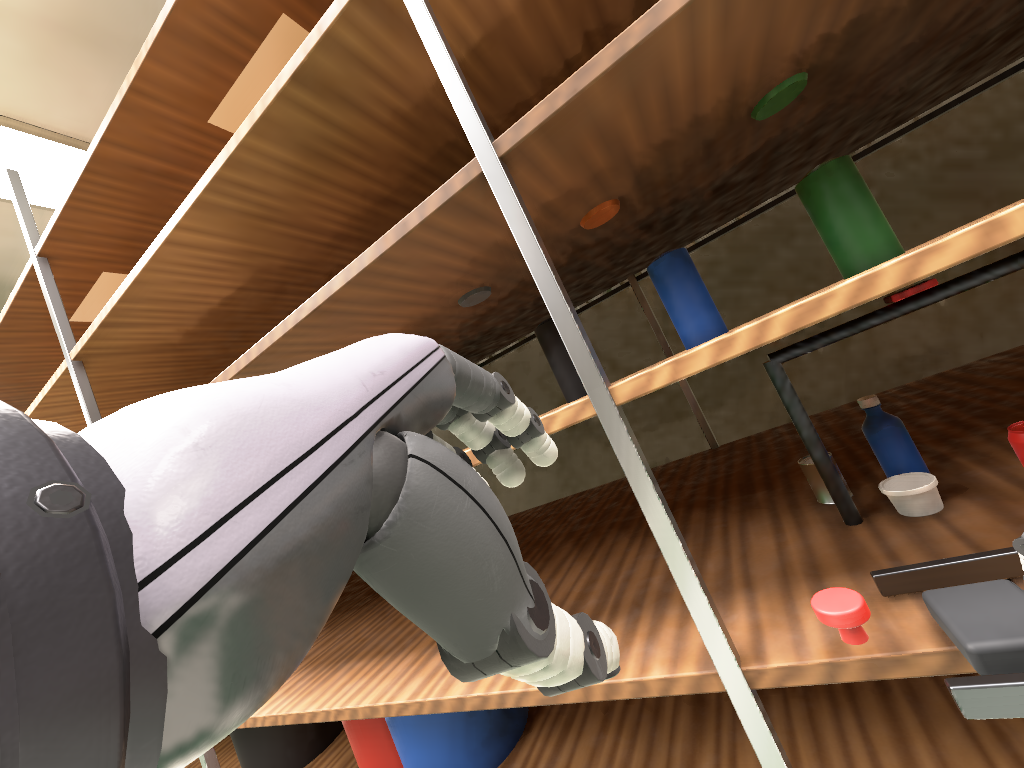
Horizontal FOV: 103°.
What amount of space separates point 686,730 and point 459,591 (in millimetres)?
1259

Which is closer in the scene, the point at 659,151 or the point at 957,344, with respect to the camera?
the point at 659,151

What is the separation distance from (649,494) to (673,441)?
1811mm

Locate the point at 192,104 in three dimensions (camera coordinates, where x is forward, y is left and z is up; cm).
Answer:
(110.0, 86.5, 75.7)

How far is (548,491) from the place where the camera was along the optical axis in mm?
2568

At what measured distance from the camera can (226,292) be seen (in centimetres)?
130.4

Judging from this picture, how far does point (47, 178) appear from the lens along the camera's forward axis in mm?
2012

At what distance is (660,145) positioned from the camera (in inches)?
30.01

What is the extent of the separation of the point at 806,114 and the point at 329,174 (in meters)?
1.13

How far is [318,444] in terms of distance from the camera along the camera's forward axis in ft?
0.20

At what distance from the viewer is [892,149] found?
1715mm

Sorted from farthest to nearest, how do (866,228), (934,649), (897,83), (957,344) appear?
(957,344) > (897,83) > (866,228) > (934,649)

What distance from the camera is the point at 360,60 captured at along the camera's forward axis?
78.9 centimetres

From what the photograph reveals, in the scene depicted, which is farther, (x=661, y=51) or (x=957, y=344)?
(x=957, y=344)

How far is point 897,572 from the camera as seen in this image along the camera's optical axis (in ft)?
1.71

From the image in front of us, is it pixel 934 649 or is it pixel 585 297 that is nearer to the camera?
pixel 934 649

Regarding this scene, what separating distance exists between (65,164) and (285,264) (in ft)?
5.76

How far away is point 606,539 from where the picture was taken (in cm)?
116.7

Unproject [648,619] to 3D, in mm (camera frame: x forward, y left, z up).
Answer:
(713, -239, -413)

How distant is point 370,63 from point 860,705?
1648 mm

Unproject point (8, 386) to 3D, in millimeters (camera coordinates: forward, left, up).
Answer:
(1922, 2382, -12)

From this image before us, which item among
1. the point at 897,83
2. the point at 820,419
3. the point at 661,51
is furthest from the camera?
the point at 820,419

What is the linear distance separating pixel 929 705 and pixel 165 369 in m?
2.43
